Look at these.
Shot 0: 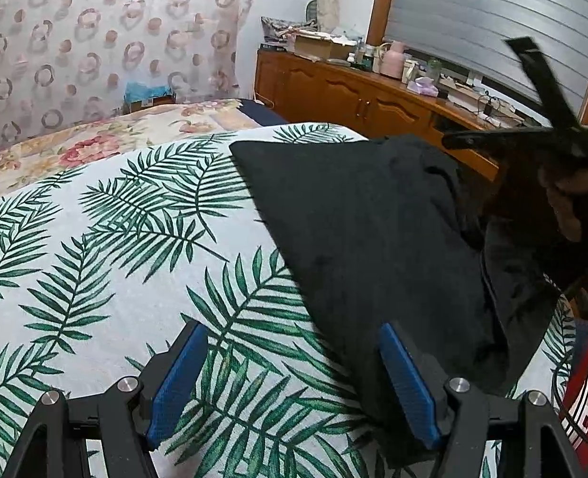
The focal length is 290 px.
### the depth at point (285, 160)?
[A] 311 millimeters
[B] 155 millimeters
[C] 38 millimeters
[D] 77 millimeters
A

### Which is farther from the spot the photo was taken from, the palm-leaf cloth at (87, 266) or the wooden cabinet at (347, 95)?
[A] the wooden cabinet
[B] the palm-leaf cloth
A

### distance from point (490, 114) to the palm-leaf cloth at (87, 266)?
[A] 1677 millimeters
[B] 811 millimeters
A

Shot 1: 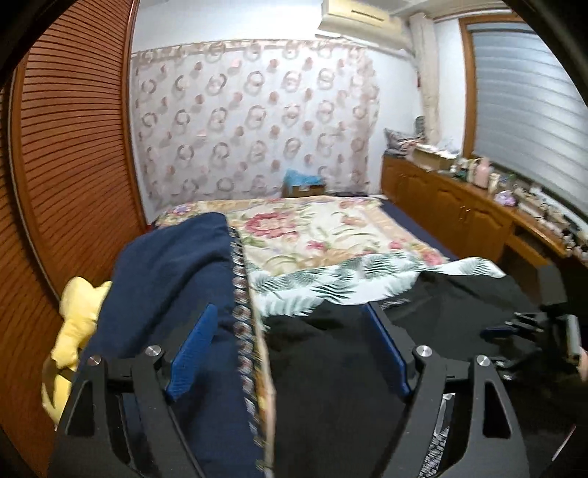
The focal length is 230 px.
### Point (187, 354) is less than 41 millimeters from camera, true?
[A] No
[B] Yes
A

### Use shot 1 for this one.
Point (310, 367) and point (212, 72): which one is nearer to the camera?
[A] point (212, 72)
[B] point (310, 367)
B

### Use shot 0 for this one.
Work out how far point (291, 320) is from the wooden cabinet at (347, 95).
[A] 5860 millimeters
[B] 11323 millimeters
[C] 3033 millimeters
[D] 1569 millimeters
D

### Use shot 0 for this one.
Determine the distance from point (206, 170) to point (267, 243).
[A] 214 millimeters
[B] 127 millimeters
B

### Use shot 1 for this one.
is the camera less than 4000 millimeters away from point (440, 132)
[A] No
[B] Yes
B

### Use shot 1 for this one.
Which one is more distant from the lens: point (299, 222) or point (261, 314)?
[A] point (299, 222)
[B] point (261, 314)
A

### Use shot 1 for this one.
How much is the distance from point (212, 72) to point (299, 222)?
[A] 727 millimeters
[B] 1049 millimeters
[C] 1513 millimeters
C

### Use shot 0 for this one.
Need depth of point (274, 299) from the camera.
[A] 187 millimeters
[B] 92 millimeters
A

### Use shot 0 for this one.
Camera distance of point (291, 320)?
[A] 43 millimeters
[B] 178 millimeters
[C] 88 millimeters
B

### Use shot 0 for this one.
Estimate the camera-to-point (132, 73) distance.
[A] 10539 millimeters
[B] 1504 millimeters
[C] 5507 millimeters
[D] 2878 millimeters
B

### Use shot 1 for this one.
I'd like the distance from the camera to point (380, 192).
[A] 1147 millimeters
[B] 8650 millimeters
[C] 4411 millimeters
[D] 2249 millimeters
D

